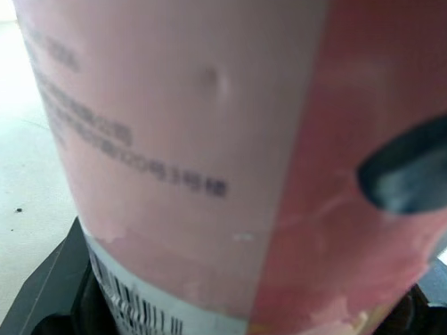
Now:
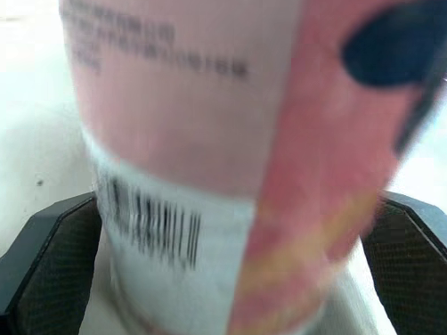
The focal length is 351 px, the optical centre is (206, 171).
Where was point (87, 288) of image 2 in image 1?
on the gripper
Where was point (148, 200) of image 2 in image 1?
moved
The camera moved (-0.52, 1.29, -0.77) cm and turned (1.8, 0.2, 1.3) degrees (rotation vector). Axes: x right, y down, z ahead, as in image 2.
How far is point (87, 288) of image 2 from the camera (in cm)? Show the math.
Same point in image 1: it moves with the camera, so can't triangulate
Estimated depth ≈ 8.3 cm
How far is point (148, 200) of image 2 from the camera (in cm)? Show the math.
Same point in image 1: it moved, so can't triangulate
Estimated depth ≈ 5.1 cm
